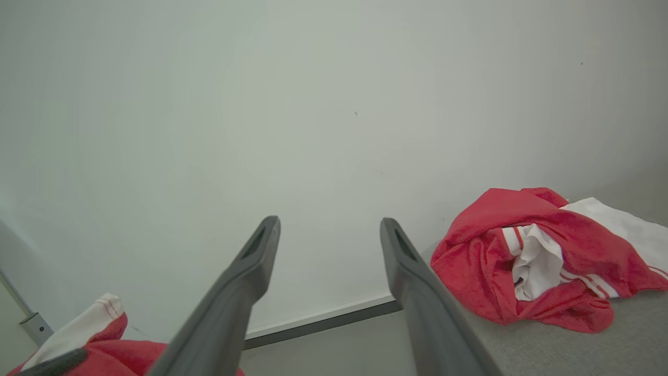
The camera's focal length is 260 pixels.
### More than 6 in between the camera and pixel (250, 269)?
No.

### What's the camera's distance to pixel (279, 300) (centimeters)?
78.6

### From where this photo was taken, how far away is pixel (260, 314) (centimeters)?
80.4

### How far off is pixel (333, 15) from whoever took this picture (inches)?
21.7

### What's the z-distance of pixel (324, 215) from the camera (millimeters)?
700

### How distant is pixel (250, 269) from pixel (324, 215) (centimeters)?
61.8

